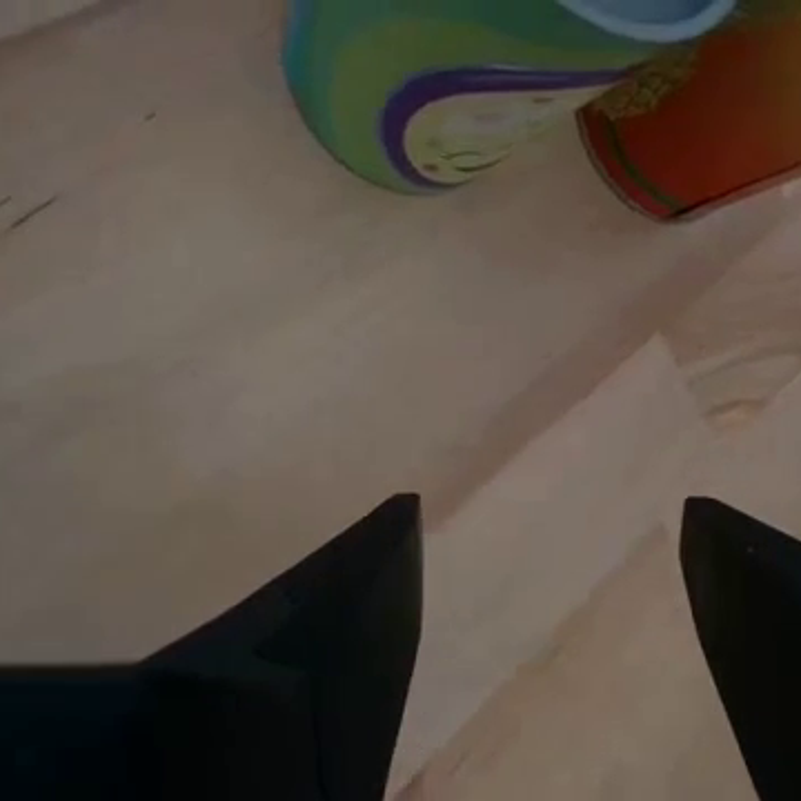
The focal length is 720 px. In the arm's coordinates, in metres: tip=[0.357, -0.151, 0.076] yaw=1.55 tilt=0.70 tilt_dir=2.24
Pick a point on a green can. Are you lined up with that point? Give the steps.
Green can: at (430, 78)
Going straight down, the gripper lands at: (364, 506)
Error right in the picture: about -0.010 m (as if seen from straight overhead; perspective puts the point's pixel right of the landing spot)
Error up in the picture: about 0.081 m
Picture right, in the arm's axes = (cos(yaw), sin(yaw)) = (cos(1.55), sin(1.55)) = (0.021, 1.000)
Picture up, in the arm's axes = (-sin(yaw), cos(yaw)) = (-1.000, 0.021)
Move = error right * picture right + error up * picture up = -0.010 * (0.021, 1.000) + 0.081 * (-1.000, 0.021) = (-0.081, -0.008) m
New position = tip + move = (0.357, -0.151) + (-0.081, -0.008) = (0.276, -0.159) m
Length of the move = sqrt((-0.081)^2 + (-0.008)^2) = 0.081 m
Lined up (within 0.02 m)? 0.081 >= 0.02, so no
